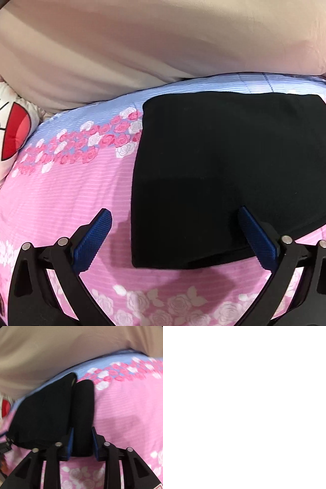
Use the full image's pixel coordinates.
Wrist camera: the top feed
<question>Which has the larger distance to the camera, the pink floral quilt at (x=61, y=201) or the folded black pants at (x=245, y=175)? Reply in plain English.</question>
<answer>In this photo, of the pink floral quilt at (x=61, y=201) and the folded black pants at (x=245, y=175), the more distant one is the pink floral quilt.</answer>
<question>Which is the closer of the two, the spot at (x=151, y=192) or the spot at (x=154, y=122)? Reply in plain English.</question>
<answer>Comparing the spot at (x=151, y=192) with the spot at (x=154, y=122), the nearer to the camera is the spot at (x=151, y=192).</answer>
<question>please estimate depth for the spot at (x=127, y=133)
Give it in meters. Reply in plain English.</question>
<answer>The distance between the lens and the spot at (x=127, y=133) is 0.255 m.</answer>
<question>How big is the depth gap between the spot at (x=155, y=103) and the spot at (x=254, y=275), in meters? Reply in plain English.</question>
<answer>How much farther the spot at (x=155, y=103) is than the spot at (x=254, y=275) from the camera: 0.109 m.</answer>
